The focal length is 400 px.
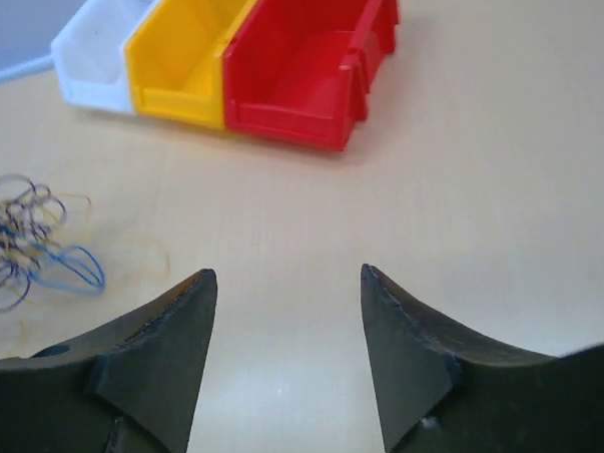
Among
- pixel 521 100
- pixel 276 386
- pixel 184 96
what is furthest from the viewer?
pixel 184 96

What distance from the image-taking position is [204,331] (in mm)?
128

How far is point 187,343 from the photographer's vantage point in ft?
0.363

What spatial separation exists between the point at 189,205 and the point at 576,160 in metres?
0.328

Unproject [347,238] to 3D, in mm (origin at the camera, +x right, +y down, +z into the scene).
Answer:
(36, 9, 320)

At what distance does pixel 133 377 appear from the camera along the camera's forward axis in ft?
0.250

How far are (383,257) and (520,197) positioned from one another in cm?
11.2

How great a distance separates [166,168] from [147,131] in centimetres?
6.9

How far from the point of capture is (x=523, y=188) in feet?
0.978

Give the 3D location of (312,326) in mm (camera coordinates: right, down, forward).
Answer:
(7, 74, 295)

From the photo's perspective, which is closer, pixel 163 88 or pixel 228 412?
pixel 228 412

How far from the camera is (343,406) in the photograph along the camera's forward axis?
0.264 m

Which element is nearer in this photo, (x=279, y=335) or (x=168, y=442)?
(x=168, y=442)

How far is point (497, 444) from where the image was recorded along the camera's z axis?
52 millimetres

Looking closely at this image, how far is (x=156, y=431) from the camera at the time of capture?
8.8 centimetres

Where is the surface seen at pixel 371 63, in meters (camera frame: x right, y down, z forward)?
(0.063, -0.148, 0.358)

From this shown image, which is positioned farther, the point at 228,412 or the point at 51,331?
the point at 51,331

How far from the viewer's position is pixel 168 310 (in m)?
0.101

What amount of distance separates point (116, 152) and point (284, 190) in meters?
0.221

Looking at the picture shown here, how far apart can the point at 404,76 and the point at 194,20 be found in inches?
9.87

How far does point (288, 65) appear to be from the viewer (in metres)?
0.421

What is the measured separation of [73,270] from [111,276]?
4.9cm

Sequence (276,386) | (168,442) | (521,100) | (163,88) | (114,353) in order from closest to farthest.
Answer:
1. (114,353)
2. (168,442)
3. (276,386)
4. (521,100)
5. (163,88)
